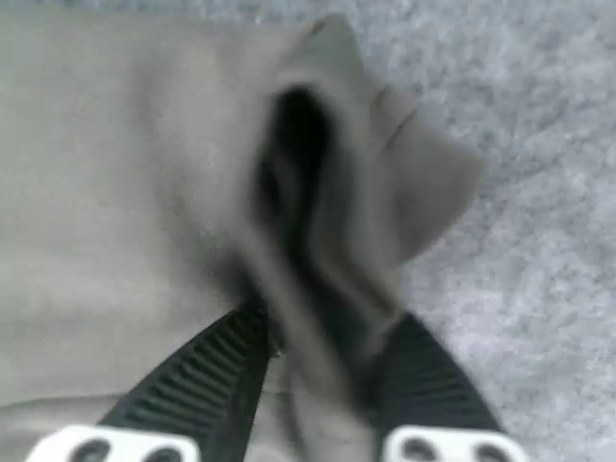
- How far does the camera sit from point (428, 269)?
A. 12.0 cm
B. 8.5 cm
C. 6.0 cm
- A
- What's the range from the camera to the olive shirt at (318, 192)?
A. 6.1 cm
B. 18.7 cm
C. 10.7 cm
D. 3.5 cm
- C
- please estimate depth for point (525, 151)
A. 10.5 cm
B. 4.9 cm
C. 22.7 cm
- A
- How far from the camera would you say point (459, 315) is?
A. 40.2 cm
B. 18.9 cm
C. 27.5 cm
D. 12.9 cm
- D
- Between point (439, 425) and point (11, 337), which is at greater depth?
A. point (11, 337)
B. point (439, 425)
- A
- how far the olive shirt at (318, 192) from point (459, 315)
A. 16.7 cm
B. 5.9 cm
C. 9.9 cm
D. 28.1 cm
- B
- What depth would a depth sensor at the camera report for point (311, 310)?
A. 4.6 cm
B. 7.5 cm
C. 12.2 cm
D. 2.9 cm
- C
